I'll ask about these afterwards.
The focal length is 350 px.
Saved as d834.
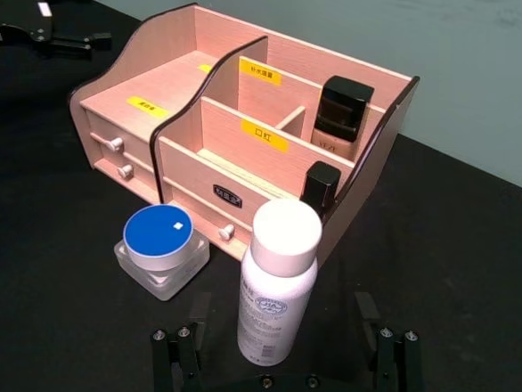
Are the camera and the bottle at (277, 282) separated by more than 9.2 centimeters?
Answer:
yes
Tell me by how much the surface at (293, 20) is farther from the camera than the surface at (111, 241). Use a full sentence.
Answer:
The range offset of the surface at (293, 20) beyond the surface at (111, 241) is 18.4 centimeters.
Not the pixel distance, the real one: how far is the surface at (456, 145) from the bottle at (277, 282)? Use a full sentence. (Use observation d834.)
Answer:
Going straight from the surface at (456, 145) to the bottle at (277, 282) covers 40.2 centimeters.
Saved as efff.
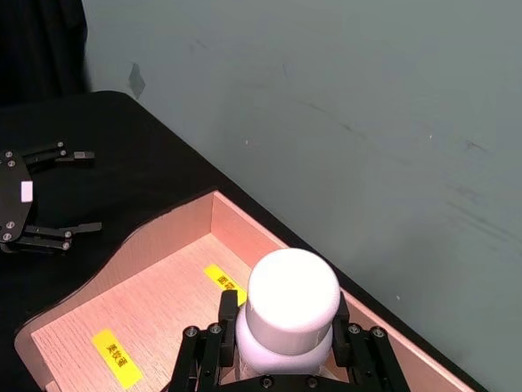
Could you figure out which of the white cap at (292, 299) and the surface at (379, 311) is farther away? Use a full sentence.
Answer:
As for the white cap at (292, 299) and the surface at (379, 311), the farther away is the surface at (379, 311).
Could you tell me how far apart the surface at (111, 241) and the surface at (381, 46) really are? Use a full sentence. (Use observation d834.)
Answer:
The segment joining the surface at (111, 241) and the surface at (381, 46) has a length of 40.6 centimeters.
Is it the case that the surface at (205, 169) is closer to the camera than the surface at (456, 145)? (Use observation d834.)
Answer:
yes
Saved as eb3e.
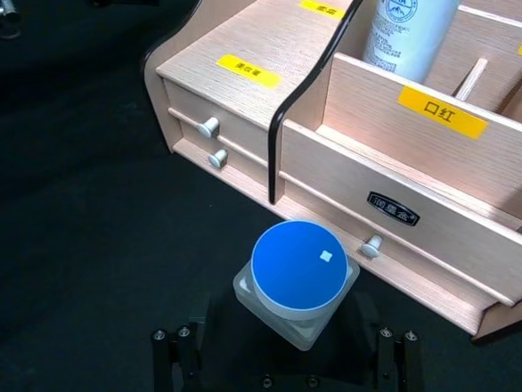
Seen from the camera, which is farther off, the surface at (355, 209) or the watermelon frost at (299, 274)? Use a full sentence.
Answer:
Of the two, the surface at (355, 209) and the watermelon frost at (299, 274), the farther is the surface at (355, 209).
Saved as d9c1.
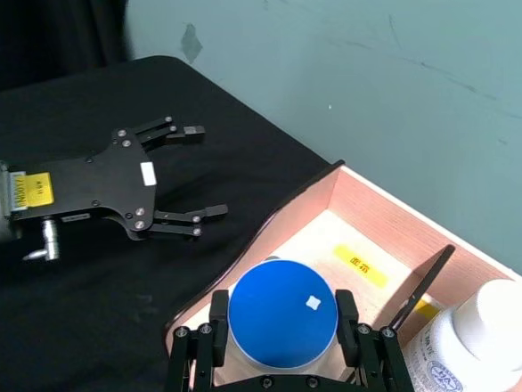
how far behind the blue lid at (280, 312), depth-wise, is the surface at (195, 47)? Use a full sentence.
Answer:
The range offset of the surface at (195, 47) beyond the blue lid at (280, 312) is 50.0 centimeters.
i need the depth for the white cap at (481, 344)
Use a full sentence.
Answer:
In this image, the depth of the white cap at (481, 344) is roughly 15.8 centimeters.
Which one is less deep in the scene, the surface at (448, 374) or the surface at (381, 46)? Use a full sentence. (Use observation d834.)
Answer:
Between the surface at (448, 374) and the surface at (381, 46), the lens is nearest to the surface at (448, 374).
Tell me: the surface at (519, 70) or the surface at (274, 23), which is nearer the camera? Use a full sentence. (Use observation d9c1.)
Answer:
Of the surface at (519, 70) and the surface at (274, 23), the lower depth value goes to the surface at (519, 70).
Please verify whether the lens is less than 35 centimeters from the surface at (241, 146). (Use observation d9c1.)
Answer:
no
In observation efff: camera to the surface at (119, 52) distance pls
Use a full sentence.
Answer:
The surface at (119, 52) sits 72.2 centimeters from the camera.
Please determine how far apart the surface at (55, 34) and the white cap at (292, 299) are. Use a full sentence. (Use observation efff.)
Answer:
The white cap at (292, 299) lies at a distance from the surface at (55, 34) of about 89.9 centimeters.
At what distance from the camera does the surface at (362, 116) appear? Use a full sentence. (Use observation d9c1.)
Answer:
The surface at (362, 116) has a depth from the camera of 45.0 centimeters.
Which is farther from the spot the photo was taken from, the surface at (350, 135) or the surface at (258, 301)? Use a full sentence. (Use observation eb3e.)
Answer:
Between the surface at (350, 135) and the surface at (258, 301), the object deeper in the scene is the surface at (350, 135).
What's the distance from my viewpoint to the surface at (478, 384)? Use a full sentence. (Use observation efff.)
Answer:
The surface at (478, 384) has a depth from the camera of 36.6 centimeters.
